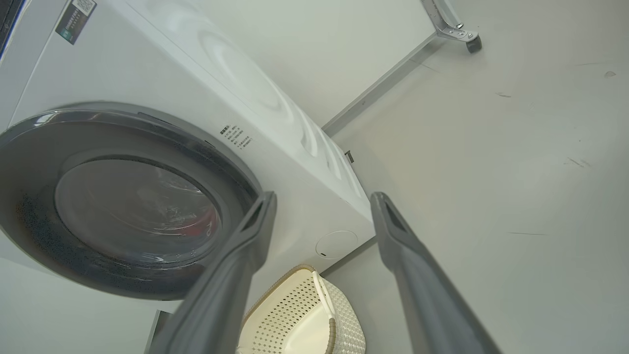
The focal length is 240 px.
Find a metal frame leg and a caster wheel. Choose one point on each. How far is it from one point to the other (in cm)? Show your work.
Metal frame leg: at (448, 31), depth ≈ 81.3 cm
Caster wheel: at (474, 44), depth ≈ 73.0 cm
Offset in the image plane ≈ 10.4 cm
Depth offset = 81.3 - 73.0 = 8.3 cm
Distance = √(offset in the image plane² + depth offset²) = √(10.4² + 8.3²) = 13.3 cm
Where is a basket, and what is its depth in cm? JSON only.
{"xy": [300, 321], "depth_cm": 63.0}
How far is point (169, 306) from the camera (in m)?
0.622
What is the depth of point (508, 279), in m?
0.384
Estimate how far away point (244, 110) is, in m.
0.395
